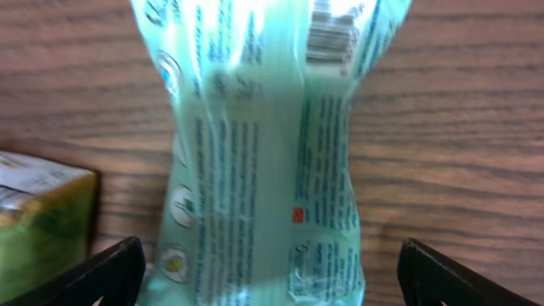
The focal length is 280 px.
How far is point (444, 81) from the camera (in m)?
0.103
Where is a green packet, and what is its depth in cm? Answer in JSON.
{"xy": [263, 62], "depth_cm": 7.3}
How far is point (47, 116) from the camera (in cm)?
10.3
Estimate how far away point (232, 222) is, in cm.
7.9
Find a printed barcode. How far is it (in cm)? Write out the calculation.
Position in the image: (333, 36)
Edges: (309, 30), (358, 37)
Size in the image = √((358 - 309)² + (37 - 30)²) = 49 px
True size ≈ 1.4 cm
Distance from the camera = focal length × true size / size in the image = 280 × 1.4 / 49 = 8.0 cm
